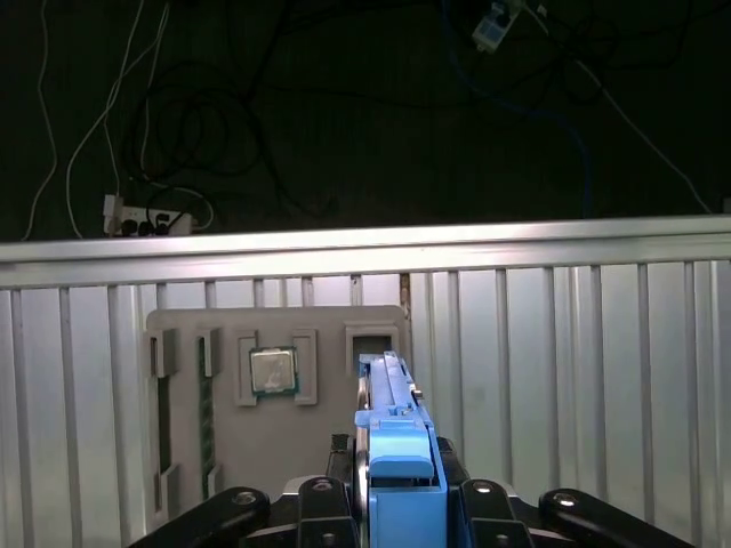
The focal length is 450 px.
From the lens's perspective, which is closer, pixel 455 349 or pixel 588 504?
pixel 588 504

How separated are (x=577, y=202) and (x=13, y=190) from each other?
1.503 meters

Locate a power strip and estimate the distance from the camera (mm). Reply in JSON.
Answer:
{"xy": [154, 215], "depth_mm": 1149}

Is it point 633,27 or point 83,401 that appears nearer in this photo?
point 83,401

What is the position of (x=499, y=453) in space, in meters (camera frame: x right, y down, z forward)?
(0.111, 0.144, 0.371)

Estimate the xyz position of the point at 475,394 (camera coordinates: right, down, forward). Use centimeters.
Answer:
(9.0, 9.4, 37.1)

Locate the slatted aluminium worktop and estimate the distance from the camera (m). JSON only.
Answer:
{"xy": [571, 378], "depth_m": 0.372}

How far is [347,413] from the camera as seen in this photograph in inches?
14.11

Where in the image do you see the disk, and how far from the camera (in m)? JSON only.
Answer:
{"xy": [394, 428], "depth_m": 0.129}

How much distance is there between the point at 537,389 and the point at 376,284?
159 mm

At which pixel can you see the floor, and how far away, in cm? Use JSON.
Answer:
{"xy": [344, 114], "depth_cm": 118.6}

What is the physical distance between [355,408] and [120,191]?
1.094 m

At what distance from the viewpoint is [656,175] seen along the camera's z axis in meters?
1.210

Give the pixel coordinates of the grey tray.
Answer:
(326, 438)

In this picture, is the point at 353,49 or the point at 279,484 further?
the point at 353,49

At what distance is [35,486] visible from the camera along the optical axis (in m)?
0.365

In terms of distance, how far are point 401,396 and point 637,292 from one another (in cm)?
29.9

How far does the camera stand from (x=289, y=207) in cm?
118.6

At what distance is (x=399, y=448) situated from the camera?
0.392ft

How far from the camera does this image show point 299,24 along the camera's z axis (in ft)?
3.860

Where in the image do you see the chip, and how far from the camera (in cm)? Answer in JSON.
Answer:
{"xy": [275, 370], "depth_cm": 34.8}

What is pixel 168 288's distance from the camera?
36.5 centimetres

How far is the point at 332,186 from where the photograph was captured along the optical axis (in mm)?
1188
